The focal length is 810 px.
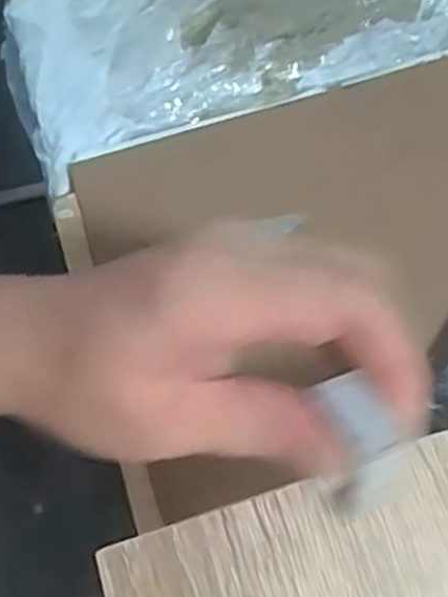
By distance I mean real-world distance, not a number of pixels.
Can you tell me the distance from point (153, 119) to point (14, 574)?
1010 mm

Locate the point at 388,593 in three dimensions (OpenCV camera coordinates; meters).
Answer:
(0.049, 0.087, 0.240)

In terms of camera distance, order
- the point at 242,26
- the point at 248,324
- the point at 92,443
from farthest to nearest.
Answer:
the point at 242,26
the point at 92,443
the point at 248,324

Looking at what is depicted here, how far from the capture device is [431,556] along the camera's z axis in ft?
0.794

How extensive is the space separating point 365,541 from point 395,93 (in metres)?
0.317

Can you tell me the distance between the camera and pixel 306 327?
0.213 m

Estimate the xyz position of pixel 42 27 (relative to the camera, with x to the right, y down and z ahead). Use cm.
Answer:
(-12.0, -18.0, 53.5)

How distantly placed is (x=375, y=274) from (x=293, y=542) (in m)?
0.232

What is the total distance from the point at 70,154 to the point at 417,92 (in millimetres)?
216

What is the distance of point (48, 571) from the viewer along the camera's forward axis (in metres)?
1.312

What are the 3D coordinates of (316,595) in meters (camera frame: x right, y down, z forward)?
(0.027, 0.087, 0.241)

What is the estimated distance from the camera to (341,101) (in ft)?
1.598

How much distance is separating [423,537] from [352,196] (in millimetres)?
245

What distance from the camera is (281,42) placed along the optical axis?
0.511 m

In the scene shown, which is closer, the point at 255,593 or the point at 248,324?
the point at 248,324

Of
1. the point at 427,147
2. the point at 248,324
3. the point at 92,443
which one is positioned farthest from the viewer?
the point at 427,147

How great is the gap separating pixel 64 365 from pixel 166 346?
3.3cm

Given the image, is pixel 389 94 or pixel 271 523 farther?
pixel 389 94

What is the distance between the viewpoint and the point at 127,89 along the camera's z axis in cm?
51.8

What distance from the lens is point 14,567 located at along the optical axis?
4.291ft

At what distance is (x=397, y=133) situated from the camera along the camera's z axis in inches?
18.37

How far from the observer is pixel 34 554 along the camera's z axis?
131.5 cm

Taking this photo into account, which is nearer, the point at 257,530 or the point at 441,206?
the point at 257,530
